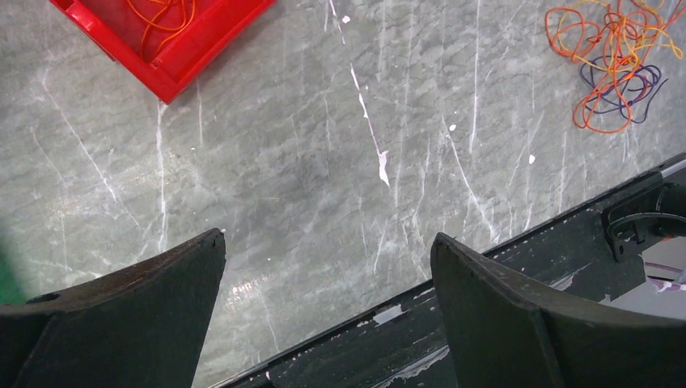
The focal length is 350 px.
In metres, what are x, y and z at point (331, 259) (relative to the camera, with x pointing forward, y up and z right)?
(0.312, -0.056, -0.010)

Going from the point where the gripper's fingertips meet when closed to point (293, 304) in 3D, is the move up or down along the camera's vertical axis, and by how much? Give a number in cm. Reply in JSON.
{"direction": "down", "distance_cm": 7.7}

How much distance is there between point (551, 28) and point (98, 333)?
18.37 inches

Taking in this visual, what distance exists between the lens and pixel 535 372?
6.9 cm

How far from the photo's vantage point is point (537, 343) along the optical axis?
0.068 metres

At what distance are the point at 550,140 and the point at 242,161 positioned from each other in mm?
331

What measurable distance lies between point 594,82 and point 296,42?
35.0 cm

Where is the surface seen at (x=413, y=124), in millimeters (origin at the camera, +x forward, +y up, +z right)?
(331, 68, 68)

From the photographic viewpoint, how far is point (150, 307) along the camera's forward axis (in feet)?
0.295

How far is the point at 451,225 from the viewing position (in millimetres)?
350

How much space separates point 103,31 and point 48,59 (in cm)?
9.2

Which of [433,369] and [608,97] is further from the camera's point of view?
[608,97]

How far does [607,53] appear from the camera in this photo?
0.407 meters

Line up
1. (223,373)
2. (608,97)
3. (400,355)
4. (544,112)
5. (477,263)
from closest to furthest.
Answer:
(477,263), (223,373), (400,355), (544,112), (608,97)

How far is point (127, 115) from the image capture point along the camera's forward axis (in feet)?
0.840

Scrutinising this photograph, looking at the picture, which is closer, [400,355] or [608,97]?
[400,355]

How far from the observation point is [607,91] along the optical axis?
1.334 feet

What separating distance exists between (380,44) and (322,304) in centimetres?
24.0

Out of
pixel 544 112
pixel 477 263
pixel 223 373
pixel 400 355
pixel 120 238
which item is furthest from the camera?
pixel 544 112

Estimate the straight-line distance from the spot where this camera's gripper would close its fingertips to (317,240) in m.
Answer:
0.160

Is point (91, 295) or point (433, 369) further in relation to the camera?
point (433, 369)

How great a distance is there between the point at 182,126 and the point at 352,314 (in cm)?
21.7

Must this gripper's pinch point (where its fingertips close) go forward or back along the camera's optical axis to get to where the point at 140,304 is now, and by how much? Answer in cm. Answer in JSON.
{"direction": "back", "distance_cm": 6.4}

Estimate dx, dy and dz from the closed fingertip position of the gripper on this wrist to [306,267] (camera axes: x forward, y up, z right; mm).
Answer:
(156, -45, -25)

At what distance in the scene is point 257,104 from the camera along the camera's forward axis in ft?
0.935

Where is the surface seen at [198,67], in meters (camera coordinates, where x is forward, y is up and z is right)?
(0.240, 0.089, -0.099)

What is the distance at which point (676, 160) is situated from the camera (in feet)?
1.500
